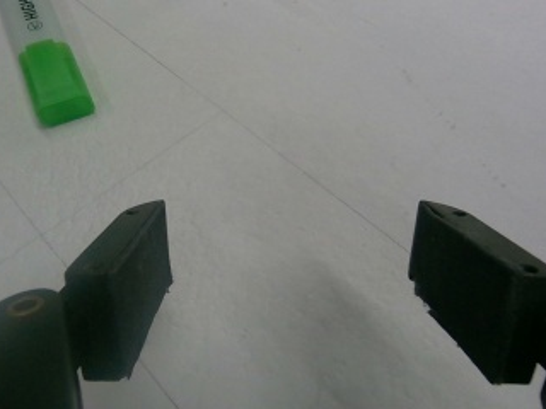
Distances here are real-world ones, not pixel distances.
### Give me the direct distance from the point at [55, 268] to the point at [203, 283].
5.3 centimetres

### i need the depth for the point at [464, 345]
8.2 centimetres

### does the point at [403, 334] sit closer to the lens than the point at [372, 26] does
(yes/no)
yes

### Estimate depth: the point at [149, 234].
8.3 centimetres

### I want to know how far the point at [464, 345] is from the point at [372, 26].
19.0 centimetres

